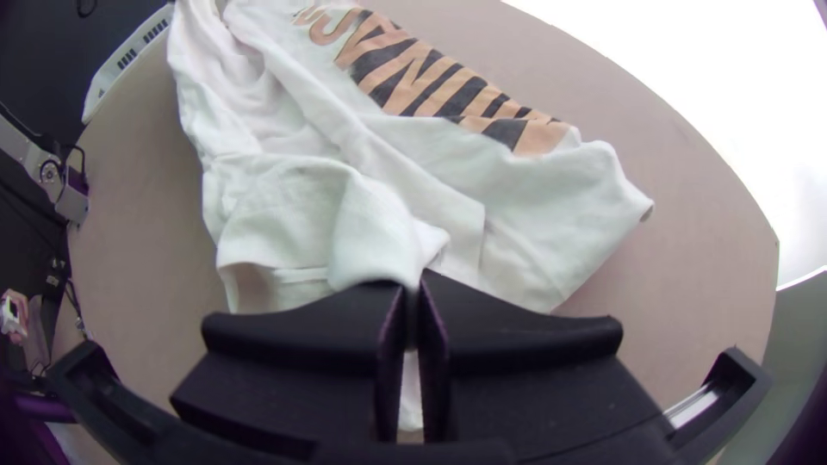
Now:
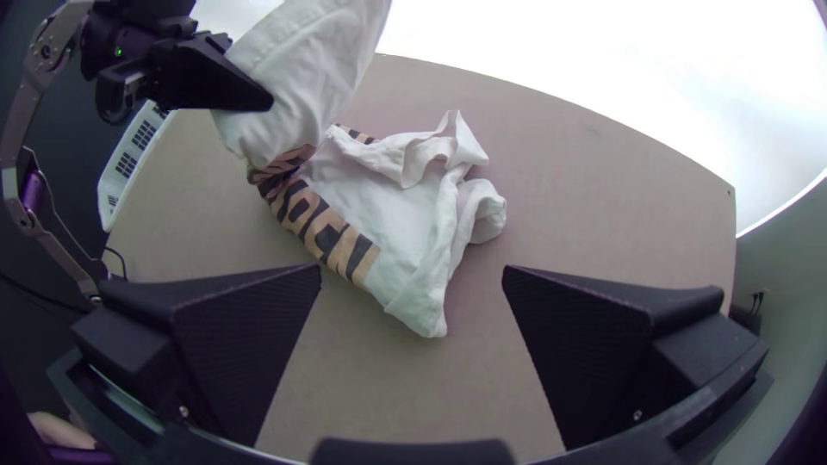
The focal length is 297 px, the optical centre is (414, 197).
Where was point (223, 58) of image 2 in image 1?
out of view
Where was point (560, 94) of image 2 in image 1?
[656, 91]
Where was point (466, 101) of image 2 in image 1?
[566, 60]
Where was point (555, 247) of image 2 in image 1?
[653, 250]
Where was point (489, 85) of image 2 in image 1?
[589, 55]
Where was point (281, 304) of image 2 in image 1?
on the gripper
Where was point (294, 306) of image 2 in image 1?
on the gripper
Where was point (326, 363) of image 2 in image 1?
hidden
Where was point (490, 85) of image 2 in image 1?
[590, 55]
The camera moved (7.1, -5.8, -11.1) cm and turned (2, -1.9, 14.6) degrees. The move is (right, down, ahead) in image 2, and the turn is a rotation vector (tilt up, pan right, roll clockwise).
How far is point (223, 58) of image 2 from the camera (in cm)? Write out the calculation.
In image 1: out of view, so can't triangulate
Depth by eye: about 15.5 cm
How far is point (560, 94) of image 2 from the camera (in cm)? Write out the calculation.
In image 1: (656, 91)
Lens distortion: too large to triangulate
Depth by eye: about 38.8 cm
